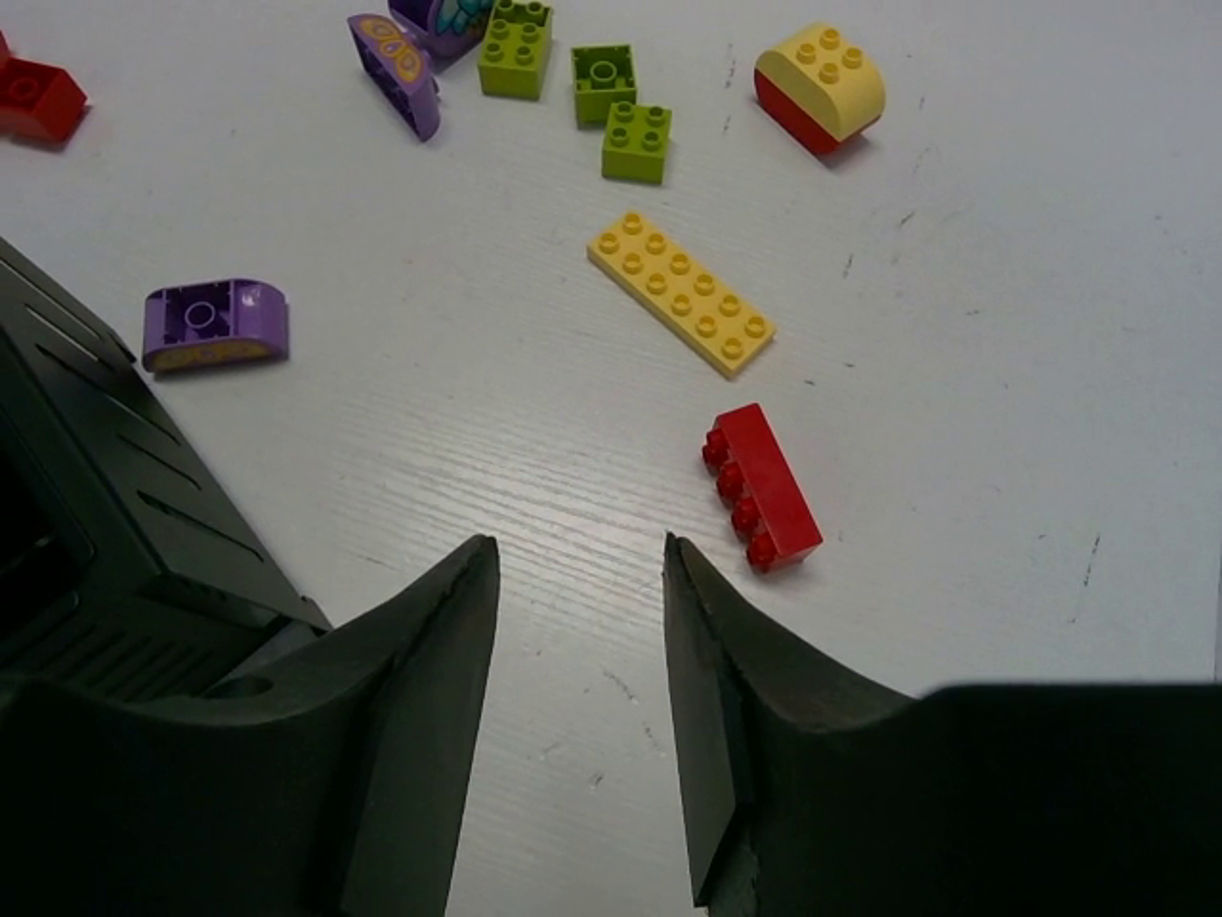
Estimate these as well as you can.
For the shortest reach from an image edge to the yellow-and-red lego at (821, 86), should the arm enter from the left or right edge?
Answer: right
If the camera pans left, will the yellow-and-red lego at (821, 86) drift toward the middle of the frame?
Answer: no
